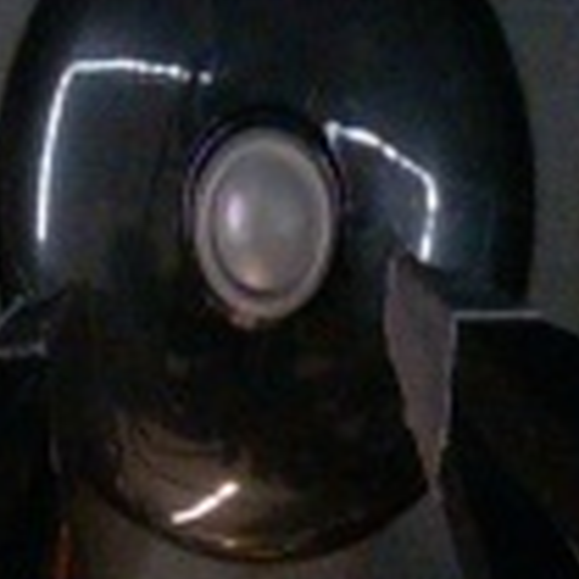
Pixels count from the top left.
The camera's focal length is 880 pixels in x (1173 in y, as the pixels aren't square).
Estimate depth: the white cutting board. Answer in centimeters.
not in view
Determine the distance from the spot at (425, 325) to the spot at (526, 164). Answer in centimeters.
6.0
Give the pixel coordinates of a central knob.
(258, 208)
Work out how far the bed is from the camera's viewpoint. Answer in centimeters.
not found
